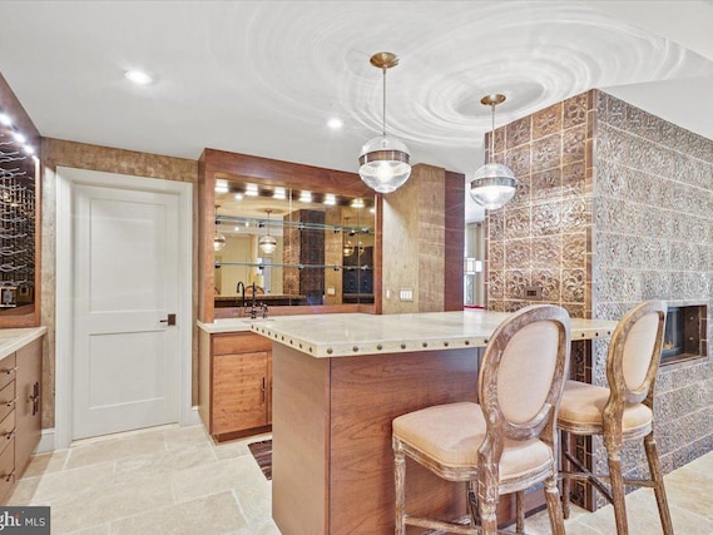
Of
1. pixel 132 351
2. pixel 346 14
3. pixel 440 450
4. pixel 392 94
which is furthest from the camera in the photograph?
pixel 132 351

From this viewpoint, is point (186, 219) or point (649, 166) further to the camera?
point (186, 219)

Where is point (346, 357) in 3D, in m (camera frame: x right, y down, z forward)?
(-0.04, 0.36, 1.59)

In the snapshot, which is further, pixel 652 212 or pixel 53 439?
pixel 53 439

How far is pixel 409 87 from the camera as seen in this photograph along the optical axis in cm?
231

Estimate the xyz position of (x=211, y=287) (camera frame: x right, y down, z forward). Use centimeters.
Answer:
(-125, 17, 346)

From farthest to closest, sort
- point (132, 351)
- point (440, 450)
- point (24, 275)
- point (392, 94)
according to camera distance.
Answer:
point (132, 351) → point (24, 275) → point (392, 94) → point (440, 450)

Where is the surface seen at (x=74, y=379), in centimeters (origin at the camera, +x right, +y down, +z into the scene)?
(-230, 91, 332)

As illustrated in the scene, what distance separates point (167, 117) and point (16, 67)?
0.80 metres

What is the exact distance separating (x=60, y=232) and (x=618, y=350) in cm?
379

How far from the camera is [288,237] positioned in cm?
408

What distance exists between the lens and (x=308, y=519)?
5.51ft

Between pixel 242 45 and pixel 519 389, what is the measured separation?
6.27ft

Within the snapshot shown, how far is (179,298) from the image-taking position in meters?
3.68

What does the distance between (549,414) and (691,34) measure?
1729 mm

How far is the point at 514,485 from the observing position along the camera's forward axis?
129cm

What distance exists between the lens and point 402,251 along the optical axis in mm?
4030

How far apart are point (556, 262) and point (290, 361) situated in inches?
69.3

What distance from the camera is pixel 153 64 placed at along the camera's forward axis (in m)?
2.10

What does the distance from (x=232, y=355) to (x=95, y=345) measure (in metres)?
1.19

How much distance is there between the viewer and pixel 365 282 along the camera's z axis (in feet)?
14.1

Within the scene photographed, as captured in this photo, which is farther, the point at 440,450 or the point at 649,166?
the point at 649,166

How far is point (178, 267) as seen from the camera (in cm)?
369
